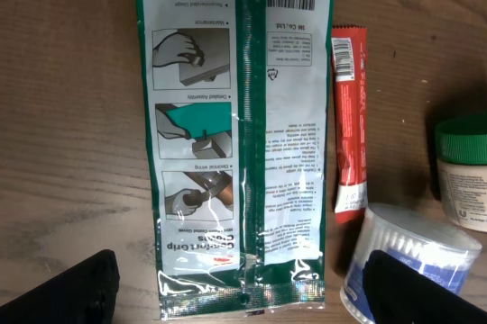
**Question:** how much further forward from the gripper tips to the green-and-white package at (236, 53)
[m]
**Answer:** 0.135 meters.

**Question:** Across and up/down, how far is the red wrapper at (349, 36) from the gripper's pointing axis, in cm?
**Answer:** Right 8.3 centimeters / up 6.1 centimeters.

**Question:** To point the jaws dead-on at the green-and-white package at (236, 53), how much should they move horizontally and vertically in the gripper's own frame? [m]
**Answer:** Left 0.002 meters / up 0.052 meters.

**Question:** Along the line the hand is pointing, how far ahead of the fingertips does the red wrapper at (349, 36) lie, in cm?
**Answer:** 16.9 centimeters.

